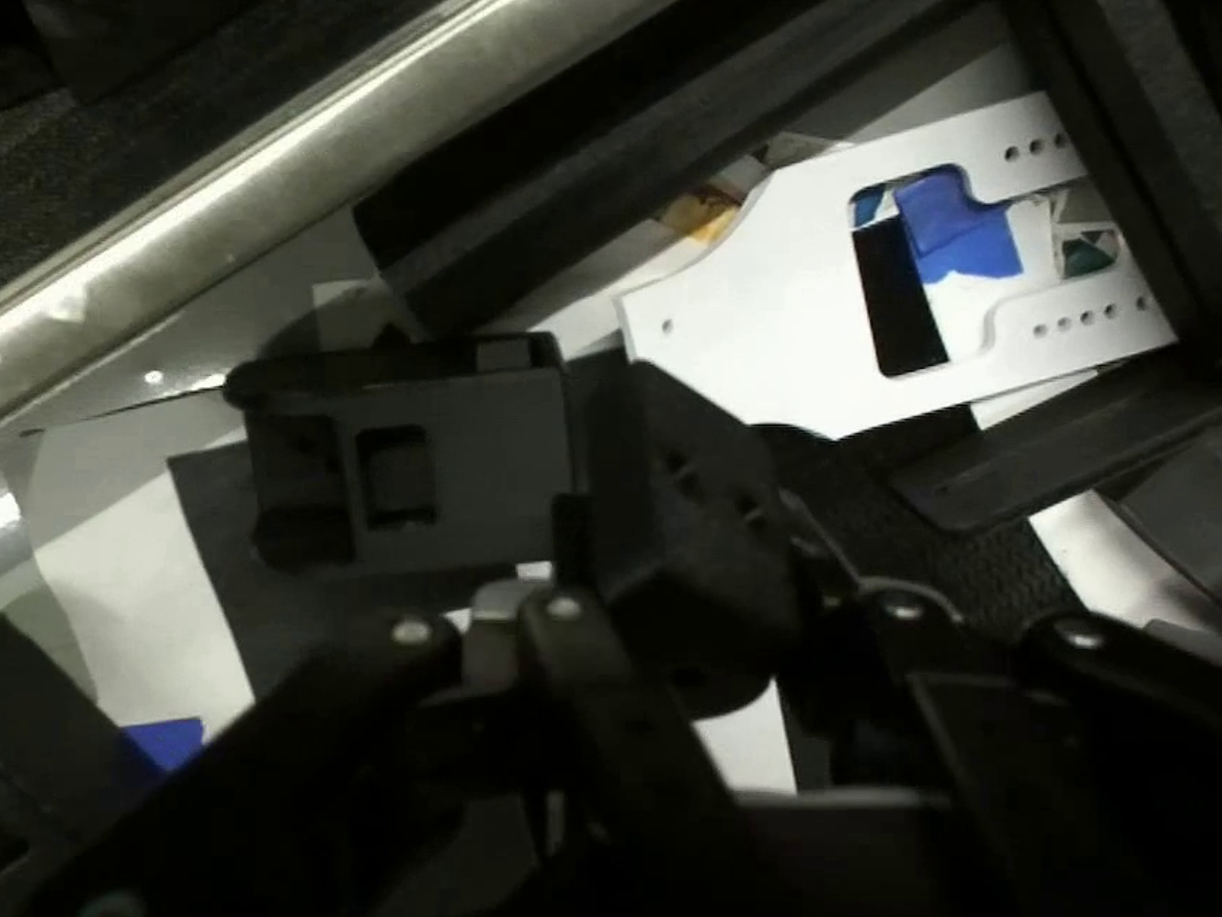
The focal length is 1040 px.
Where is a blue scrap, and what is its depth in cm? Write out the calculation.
Pixel: (960, 237)
Opposite edges: (941, 171), (970, 275)
Size in pixels = √((970 − 941)² + (275 − 171)²) = 108 px
Real size ≈ 2.7 cm
Distance from the camera = focal length × real size / size in pixels = 1040 × 2.7 / 108 = 26.0 cm
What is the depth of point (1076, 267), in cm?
26.3
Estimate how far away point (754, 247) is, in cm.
25.1
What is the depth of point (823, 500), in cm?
27.0
